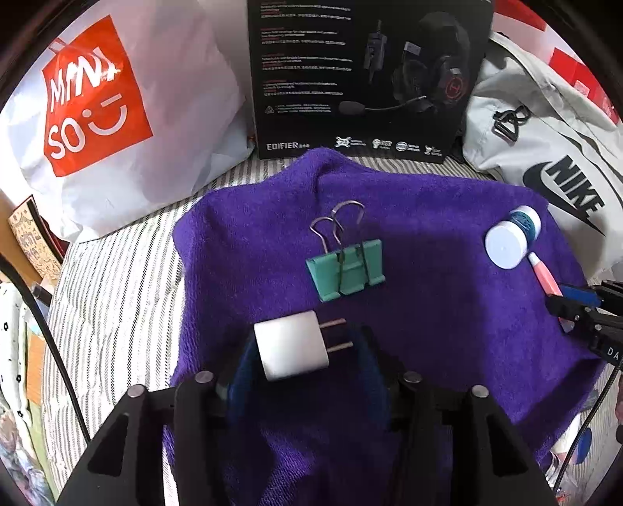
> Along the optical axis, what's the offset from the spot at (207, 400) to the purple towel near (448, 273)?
The purple towel near (448, 273) is 8.5 cm farther back.
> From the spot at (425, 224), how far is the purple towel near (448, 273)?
The distance is about 4.2 cm.
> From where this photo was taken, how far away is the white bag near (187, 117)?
The white bag near (187, 117) sits about 11.8 cm away.
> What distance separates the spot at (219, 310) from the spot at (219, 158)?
Around 13.5 cm.
